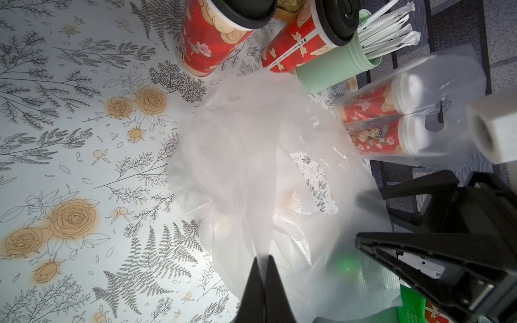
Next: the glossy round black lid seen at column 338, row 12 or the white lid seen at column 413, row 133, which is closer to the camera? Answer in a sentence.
Depth-wise, of the glossy round black lid seen at column 338, row 12 and the white lid seen at column 413, row 133, the nearer is the glossy round black lid.

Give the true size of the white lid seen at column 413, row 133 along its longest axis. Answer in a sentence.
Tip to tip, the white lid seen at column 413, row 133 measures about 8.8 cm.

